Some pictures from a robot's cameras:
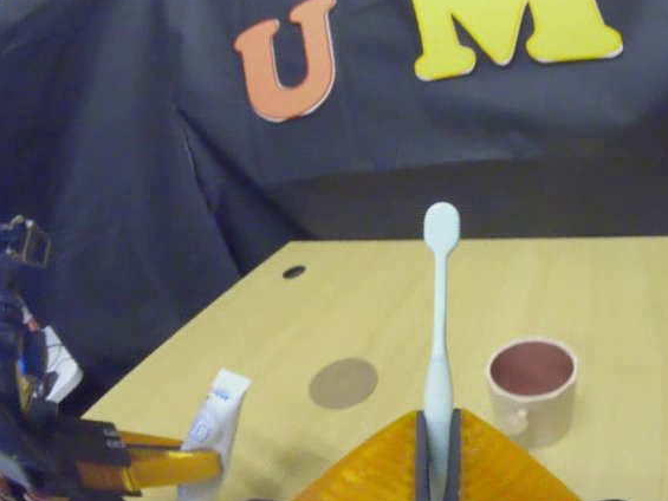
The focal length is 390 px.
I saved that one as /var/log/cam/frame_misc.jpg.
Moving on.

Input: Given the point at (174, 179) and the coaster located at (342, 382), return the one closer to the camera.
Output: The coaster located at (342, 382).
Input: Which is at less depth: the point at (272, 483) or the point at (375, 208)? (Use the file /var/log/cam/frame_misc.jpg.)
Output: The point at (272, 483).
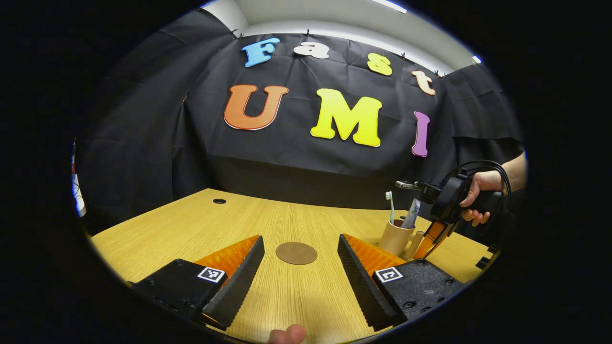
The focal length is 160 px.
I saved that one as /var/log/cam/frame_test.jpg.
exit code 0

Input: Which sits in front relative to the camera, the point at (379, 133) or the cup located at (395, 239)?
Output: The cup located at (395, 239).
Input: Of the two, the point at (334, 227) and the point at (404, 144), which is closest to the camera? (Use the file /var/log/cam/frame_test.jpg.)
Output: The point at (334, 227).
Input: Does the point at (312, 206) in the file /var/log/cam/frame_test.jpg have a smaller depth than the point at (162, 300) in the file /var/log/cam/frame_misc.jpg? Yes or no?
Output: Yes.
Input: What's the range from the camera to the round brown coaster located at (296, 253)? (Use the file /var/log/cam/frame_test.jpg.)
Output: About 11.2 inches.
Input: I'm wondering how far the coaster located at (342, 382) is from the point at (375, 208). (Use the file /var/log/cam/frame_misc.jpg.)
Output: About 20.9 inches.
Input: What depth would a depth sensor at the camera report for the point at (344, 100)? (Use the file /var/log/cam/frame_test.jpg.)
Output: About 25.1 inches.
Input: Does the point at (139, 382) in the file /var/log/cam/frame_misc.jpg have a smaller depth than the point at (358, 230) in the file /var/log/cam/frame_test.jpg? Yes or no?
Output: No.
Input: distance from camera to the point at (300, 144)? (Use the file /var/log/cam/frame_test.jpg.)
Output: About 25.3 inches.
